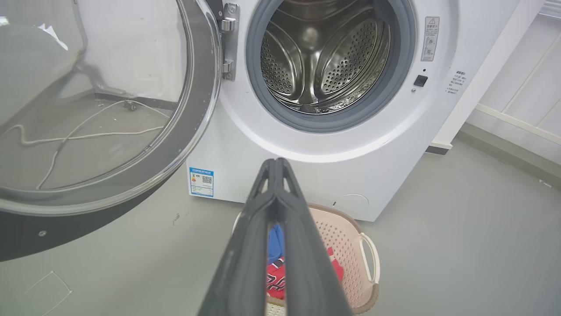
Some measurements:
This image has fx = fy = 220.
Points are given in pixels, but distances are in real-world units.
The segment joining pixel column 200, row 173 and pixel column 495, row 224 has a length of 45.9 in.
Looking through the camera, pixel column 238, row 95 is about 19.6 in away.
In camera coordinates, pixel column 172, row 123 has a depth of 13.6 in.
